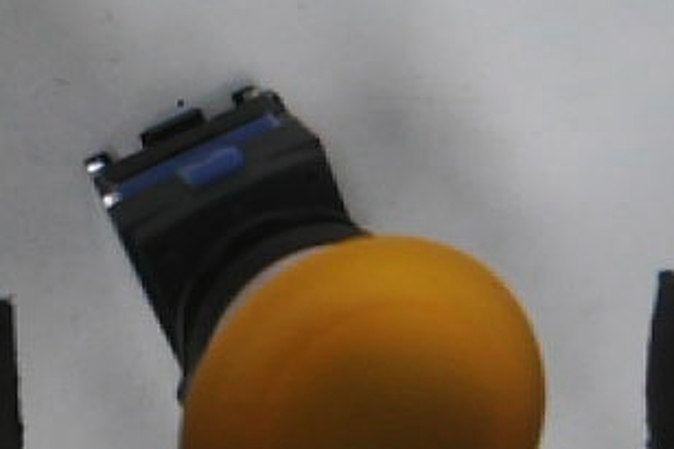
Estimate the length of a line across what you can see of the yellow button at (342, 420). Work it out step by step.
Physical size ≈ 3.6 cm
Edge pixels: (184, 420), (541, 420)
Apparent size = 541 − 184 = 357 px
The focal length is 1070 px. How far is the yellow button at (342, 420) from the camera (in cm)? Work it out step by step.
Distance = focal length × physical size ÷ apparent size = 1070 × 3.6 ÷ 357 = 10.8 cm
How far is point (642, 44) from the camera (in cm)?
19.7
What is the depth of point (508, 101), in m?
0.190
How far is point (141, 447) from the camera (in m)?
0.181
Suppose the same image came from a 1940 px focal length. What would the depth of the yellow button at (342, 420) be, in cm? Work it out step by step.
Distance = focal length × physical size ÷ apparent size = 1940 × 3.6 ÷ 357 = 19.6 cm
